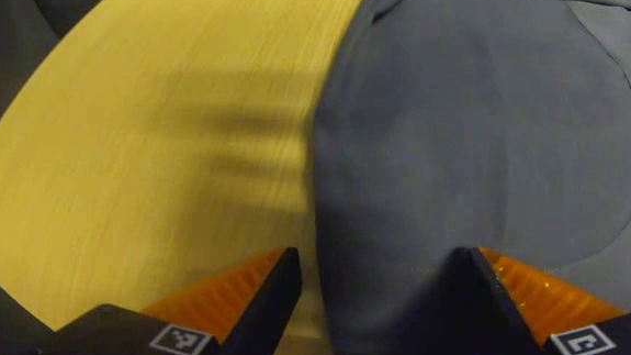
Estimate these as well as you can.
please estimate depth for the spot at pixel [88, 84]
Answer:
25.0 centimetres
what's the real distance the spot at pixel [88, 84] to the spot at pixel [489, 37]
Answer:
32.7 centimetres
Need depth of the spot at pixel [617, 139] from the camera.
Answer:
15.1 centimetres
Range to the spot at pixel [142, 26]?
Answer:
27.9 centimetres
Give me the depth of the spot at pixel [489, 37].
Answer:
20.3 centimetres
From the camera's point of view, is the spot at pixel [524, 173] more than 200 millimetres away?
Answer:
no
